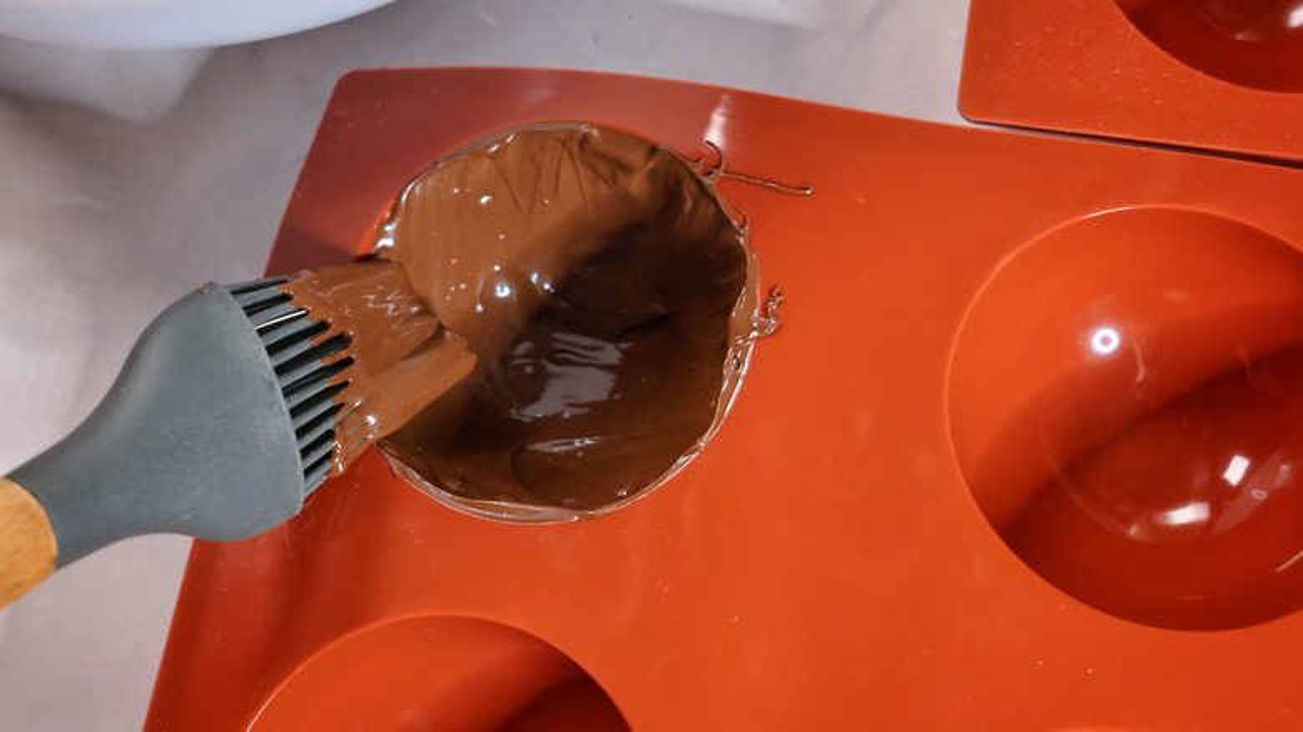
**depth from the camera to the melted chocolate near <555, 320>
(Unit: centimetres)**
28.1 centimetres

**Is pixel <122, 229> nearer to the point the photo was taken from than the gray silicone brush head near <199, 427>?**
no

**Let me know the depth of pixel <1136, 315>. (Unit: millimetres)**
279 millimetres

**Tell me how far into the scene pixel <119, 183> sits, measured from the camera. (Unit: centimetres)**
31.9 centimetres

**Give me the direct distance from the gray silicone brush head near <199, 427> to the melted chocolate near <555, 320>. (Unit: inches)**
4.1 inches

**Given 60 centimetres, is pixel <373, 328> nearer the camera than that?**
yes

